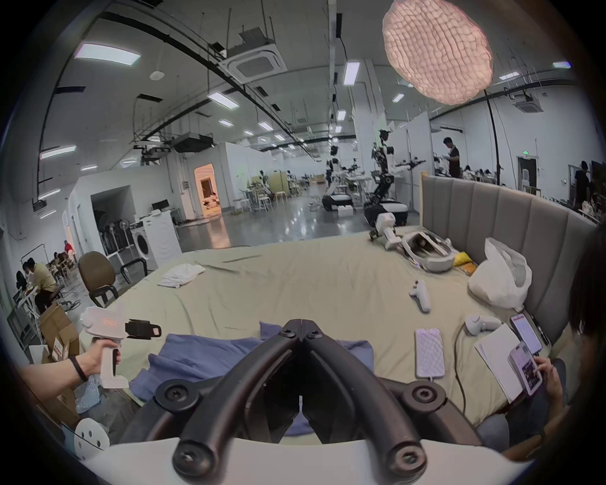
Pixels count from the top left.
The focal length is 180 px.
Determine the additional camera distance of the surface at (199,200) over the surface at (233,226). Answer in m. 2.39
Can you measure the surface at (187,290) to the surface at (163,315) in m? 0.20
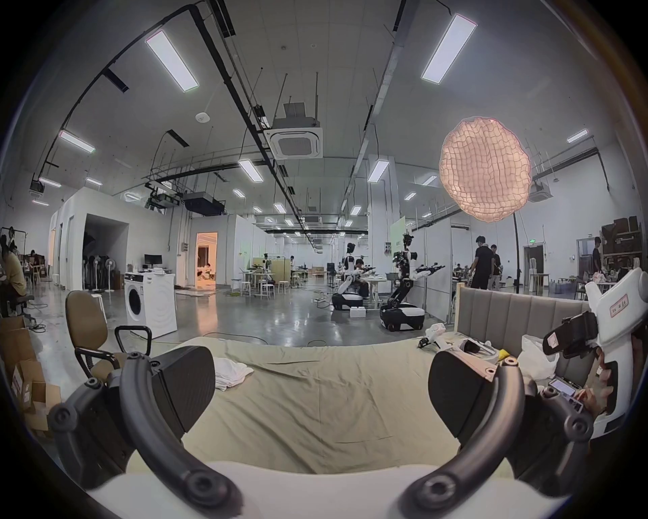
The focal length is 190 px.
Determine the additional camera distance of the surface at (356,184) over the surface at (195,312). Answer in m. 4.06
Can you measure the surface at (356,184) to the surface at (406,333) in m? 6.45
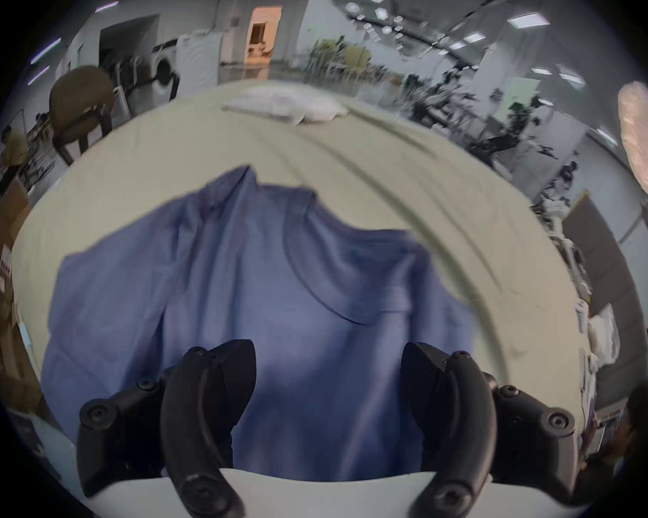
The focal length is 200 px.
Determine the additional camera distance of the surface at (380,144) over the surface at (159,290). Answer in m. 0.26
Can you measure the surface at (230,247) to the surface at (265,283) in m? 0.04
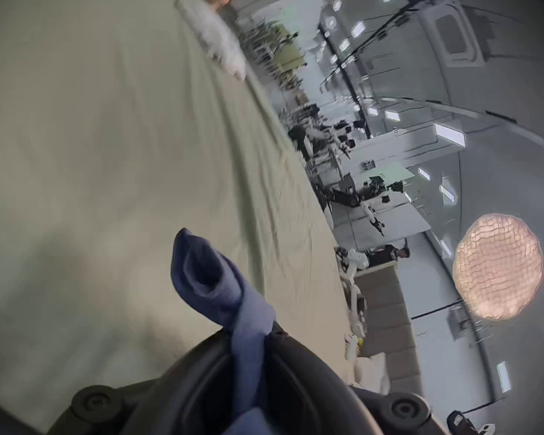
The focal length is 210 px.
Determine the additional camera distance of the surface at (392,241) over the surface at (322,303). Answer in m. 2.21
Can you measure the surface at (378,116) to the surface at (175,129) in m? 8.61
